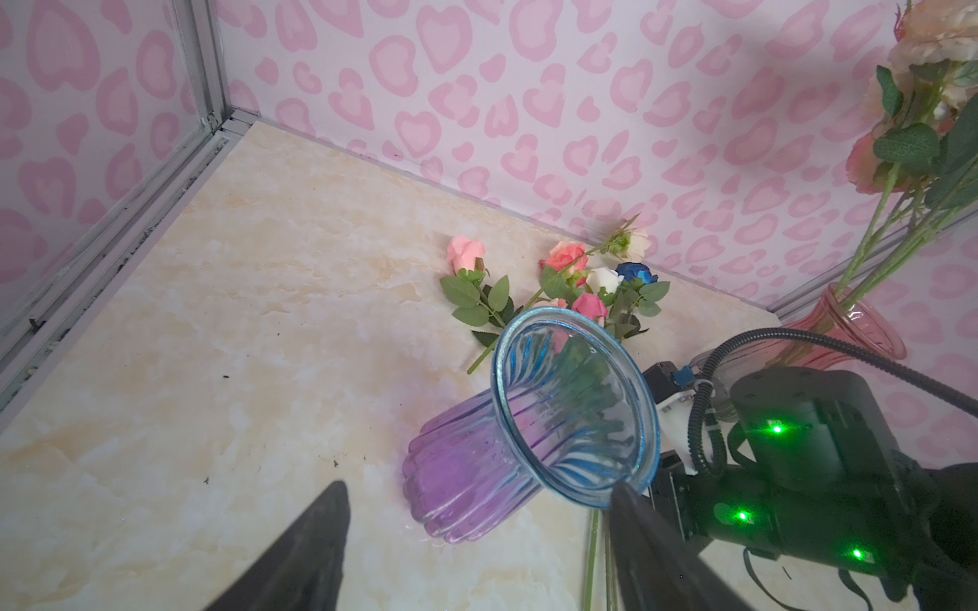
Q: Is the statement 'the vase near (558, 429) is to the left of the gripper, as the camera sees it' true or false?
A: false
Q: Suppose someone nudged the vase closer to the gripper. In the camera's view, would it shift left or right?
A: left
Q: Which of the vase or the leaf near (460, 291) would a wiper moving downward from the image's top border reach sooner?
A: the leaf
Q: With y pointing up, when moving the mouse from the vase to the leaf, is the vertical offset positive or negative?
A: positive
